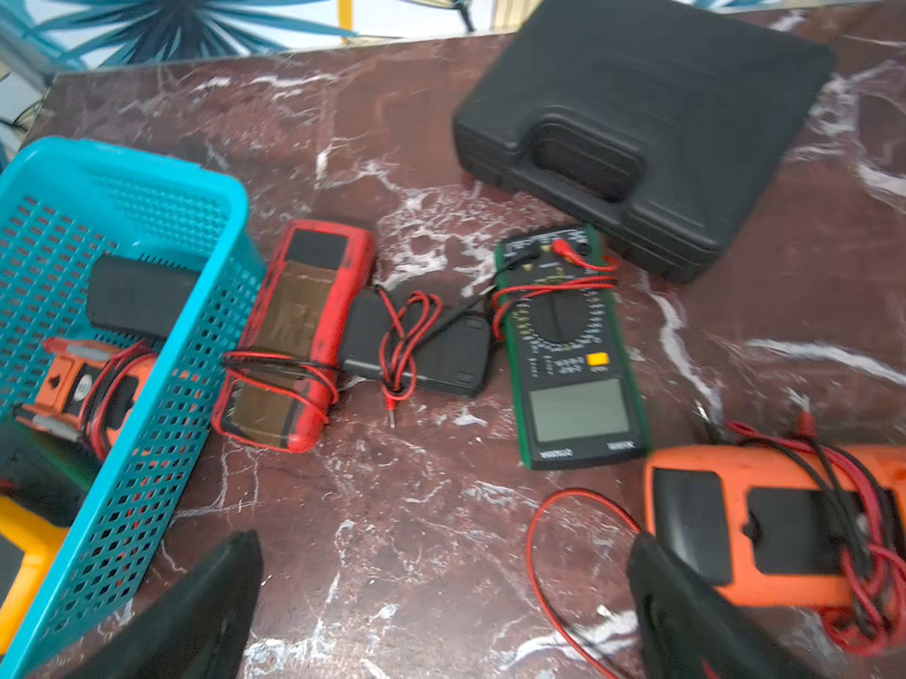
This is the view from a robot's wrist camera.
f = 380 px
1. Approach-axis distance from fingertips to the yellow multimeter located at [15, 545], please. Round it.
I'd say 10 cm.
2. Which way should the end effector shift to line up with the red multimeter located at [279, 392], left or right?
Easy: left.
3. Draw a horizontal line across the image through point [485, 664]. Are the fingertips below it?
No.
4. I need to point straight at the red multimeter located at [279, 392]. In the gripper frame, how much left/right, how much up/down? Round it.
It's 12 cm left and 8 cm down.
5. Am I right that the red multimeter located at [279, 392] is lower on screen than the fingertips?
No.
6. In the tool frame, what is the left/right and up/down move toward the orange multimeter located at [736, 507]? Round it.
You'd move 16 cm right and 9 cm down.
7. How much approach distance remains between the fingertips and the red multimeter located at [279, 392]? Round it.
18 cm.
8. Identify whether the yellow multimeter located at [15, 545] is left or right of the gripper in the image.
The answer is left.
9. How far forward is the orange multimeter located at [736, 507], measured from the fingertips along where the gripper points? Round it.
The orange multimeter located at [736, 507]: 9 cm.
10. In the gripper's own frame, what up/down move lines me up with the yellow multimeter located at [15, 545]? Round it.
It's 14 cm down.
